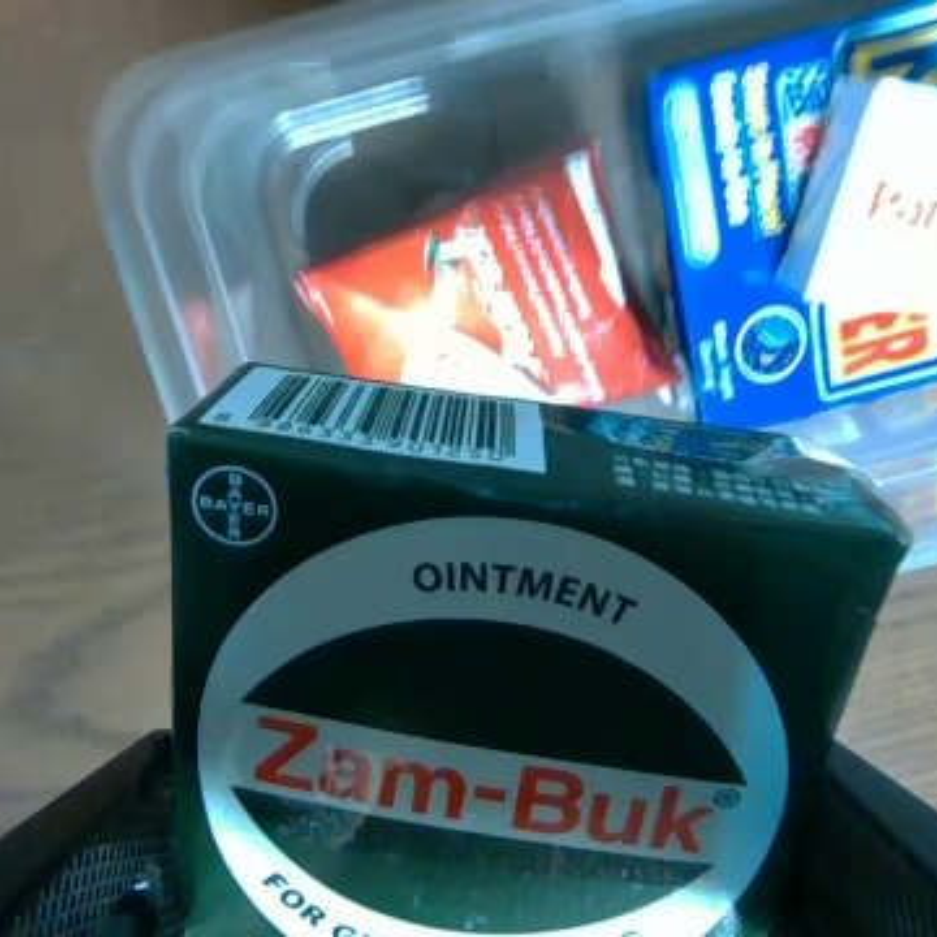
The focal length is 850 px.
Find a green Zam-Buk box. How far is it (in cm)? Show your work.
Location: (527, 599)
Opposite edges: (175, 651), (860, 651)
Size in the image = 860 − 175 = 685 px
Actual size ≈ 6.0 cm
Distance from the camera = focal length × actual size ÷ size in the image = 850 × 6.0 ÷ 685 = 7.4 cm
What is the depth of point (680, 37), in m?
0.23
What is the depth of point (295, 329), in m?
0.26
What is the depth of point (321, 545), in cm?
7.1
